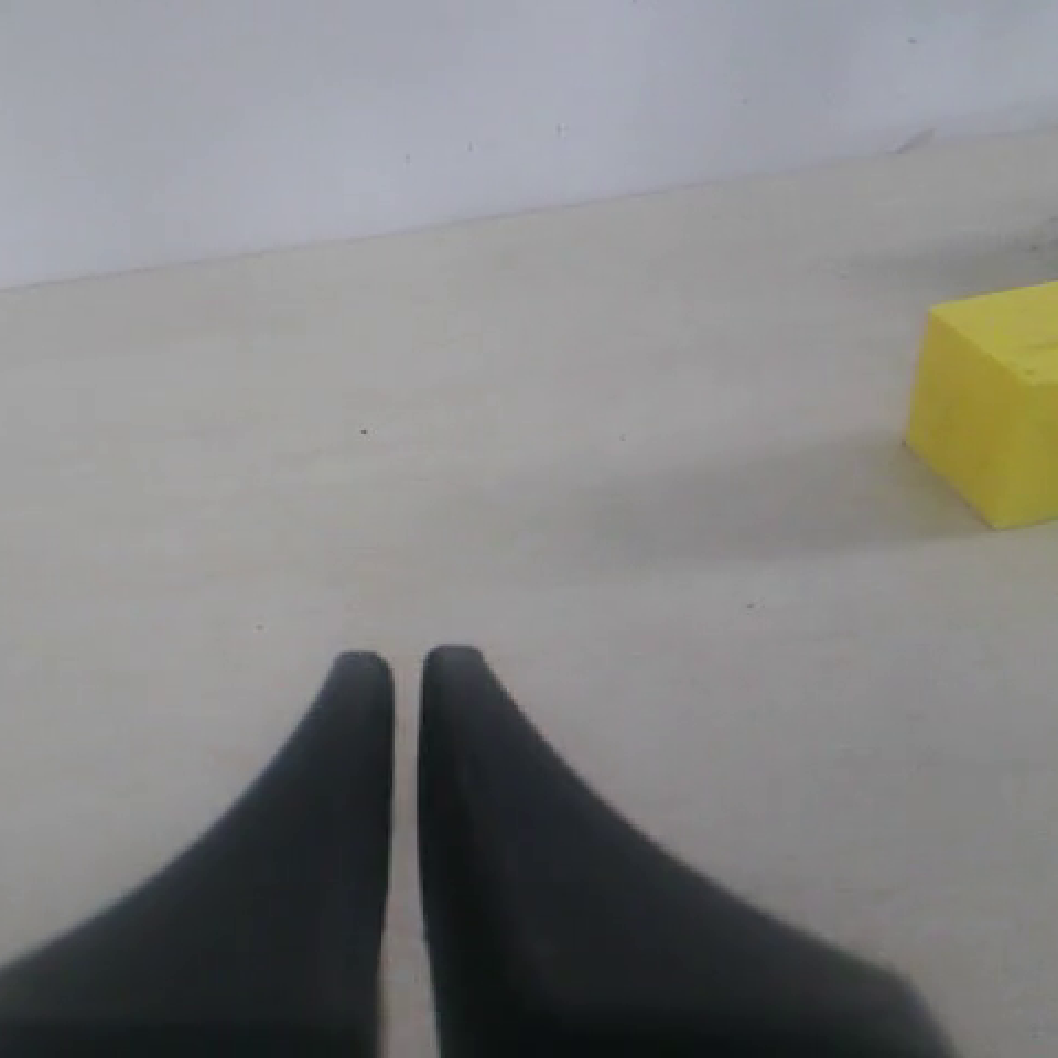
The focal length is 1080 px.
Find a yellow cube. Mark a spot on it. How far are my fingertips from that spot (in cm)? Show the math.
Where the fingertips would meet: at (423, 771), depth ≈ 12.0 cm
Yellow cube: at (1012, 424), depth ≈ 36.4 cm
Ahead = object depth - fingertip depth = 36.4 - 12.0 = 24.4 cm
Right of the fingertips ≈ 19.9 cm
Down from the fingertips ≈ -5.1 cm
Straight-line distance = √(ahead² + right² + down²) = √(24.4² + 19.9² + (-5.1)²) = 31.9 cm
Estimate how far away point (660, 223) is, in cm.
64.3
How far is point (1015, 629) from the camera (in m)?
0.345
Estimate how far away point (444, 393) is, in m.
0.514
